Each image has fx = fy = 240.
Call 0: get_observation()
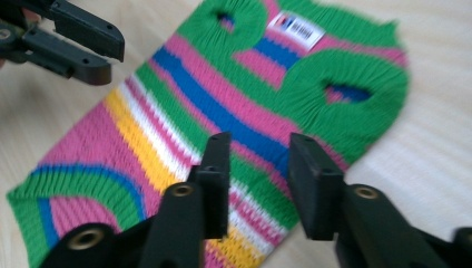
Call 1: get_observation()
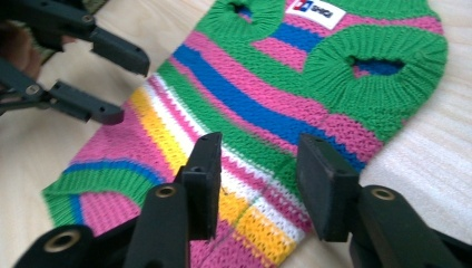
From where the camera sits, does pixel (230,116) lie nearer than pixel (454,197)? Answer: no
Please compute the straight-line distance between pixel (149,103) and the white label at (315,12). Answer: about 0.131 m
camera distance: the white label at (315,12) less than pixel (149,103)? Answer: yes
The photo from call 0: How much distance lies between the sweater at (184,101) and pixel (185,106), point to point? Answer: about 0.004 m
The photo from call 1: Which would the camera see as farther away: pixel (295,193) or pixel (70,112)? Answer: pixel (70,112)
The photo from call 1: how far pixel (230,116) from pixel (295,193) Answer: about 0.061 m
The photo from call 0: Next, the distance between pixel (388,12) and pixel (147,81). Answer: about 0.169 m
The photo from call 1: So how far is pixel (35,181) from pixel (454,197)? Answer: about 0.293 m
